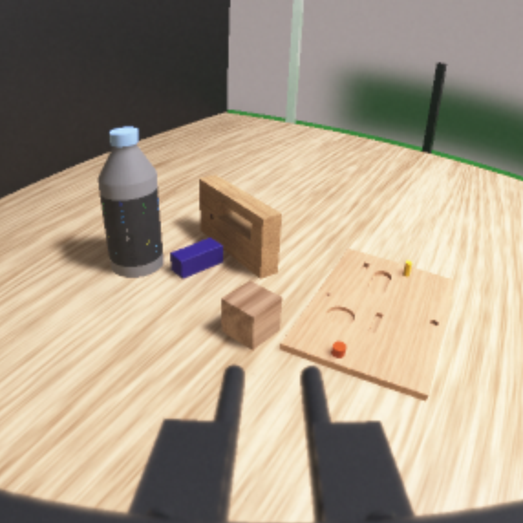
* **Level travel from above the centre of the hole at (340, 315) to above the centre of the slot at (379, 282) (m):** 0.082
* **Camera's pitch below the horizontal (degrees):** 32
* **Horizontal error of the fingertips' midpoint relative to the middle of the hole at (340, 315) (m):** 0.249
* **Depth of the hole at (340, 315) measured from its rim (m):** 0.005
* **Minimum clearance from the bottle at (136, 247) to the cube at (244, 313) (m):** 0.129
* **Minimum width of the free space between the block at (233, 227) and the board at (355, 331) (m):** 0.057
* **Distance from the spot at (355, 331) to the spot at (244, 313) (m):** 0.111
